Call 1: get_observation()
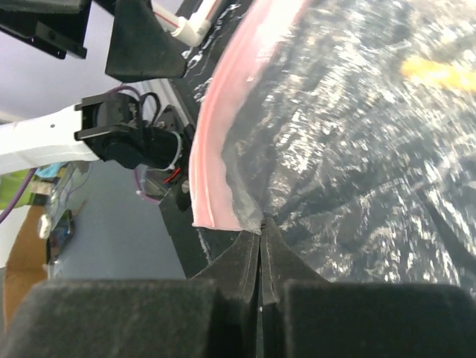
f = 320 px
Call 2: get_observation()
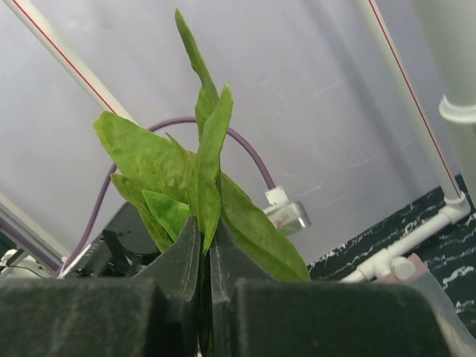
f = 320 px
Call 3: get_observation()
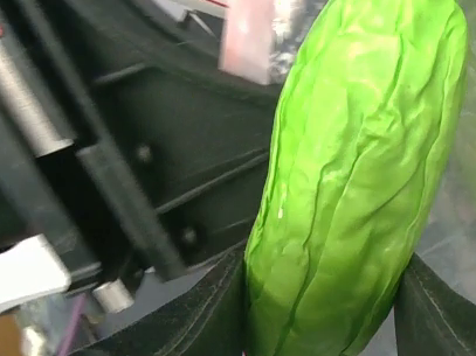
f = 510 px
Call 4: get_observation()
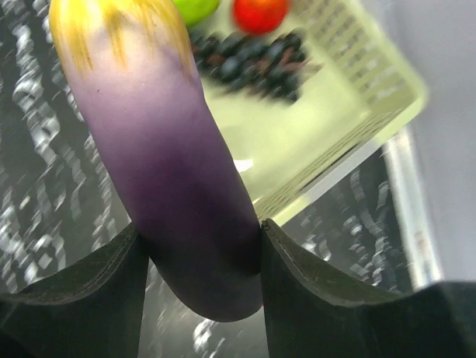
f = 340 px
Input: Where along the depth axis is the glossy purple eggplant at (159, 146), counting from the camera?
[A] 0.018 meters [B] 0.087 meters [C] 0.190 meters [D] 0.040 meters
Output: [B]
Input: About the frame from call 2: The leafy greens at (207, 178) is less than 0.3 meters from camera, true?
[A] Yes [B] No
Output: [A]
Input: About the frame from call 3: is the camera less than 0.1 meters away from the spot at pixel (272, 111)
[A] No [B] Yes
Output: [A]
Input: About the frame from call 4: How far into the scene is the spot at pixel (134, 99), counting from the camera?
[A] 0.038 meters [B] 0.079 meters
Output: [B]
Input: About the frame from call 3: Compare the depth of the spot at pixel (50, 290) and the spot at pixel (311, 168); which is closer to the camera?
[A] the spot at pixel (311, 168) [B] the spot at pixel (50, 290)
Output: [A]
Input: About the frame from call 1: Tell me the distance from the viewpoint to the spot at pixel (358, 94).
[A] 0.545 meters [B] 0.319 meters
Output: [B]
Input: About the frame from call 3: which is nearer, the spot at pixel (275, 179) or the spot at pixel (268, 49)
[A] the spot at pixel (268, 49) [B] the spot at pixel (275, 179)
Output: [B]
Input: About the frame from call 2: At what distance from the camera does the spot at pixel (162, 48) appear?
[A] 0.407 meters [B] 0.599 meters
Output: [B]
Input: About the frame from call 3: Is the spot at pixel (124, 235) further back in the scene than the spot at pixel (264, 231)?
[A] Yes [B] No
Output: [A]
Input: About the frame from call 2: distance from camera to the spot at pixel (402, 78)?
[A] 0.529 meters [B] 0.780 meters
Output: [A]
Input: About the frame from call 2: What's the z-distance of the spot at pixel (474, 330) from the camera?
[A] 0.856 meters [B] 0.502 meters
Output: [B]
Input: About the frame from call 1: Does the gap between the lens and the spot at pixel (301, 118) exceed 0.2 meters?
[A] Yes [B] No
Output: [A]
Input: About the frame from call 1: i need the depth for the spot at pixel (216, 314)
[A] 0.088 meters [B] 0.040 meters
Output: [B]
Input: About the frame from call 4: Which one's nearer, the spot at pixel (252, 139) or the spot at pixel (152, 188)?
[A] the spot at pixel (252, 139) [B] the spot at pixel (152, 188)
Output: [B]
